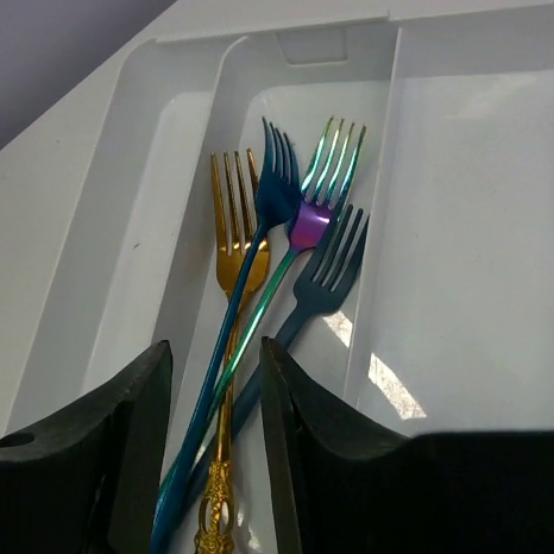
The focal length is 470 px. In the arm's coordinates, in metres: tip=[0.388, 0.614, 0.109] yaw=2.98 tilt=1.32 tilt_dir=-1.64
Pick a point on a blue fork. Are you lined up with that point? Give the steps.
Blue fork: at (278, 196)
Going straight down, the gripper lands at: (271, 390)
Error right in the picture ≈ 0.014 m
Error up in the picture ≈ 0.083 m
Picture right, in the arm's axes = (cos(yaw), sin(yaw)) = (cos(2.98), sin(2.98)) = (-0.987, 0.161)
Picture up, in the arm's axes = (-sin(yaw), cos(yaw)) = (-0.161, -0.987)
Move = error right × picture right + error up × picture up = 0.014 × (-0.987, 0.161) + 0.083 × (-0.161, -0.987) = (-0.027, -0.080) m
New position = tip + move = (0.388, 0.614) + (-0.027, -0.080) = (0.361, 0.534) m
Distance to move = √((-0.027)² + (-0.080)²) = 0.084 m
Lined up (within 0.02 m)? 0.084 ≥ 0.02, so no
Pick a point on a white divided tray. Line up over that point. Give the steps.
White divided tray: at (471, 326)
Going straight down, the gripper lands at: (271, 390)
Error right in the picture ≈ 0.083 m
Error up in the picture ≈ 0.018 m
Picture right, in the arm's axes = (cos(yaw), sin(yaw)) = (cos(2.98), sin(2.98)) = (-0.987, 0.161)
Picture up, in the arm's axes = (-sin(yaw), cos(yaw)) = (-0.161, -0.987)
Move = error right × picture right + error up × picture up = 0.083 × (-0.987, 0.161) + 0.018 × (-0.161, -0.987) = (-0.085, -0.004) m
New position = tip + move = (0.388, 0.614) + (-0.085, -0.004) = (0.303, 0.610) m
Distance to move = √((-0.085)² + (-0.004)²) = 0.085 m
Already lined up (within 0.02 m)? 0.085 ≥ 0.02, so no
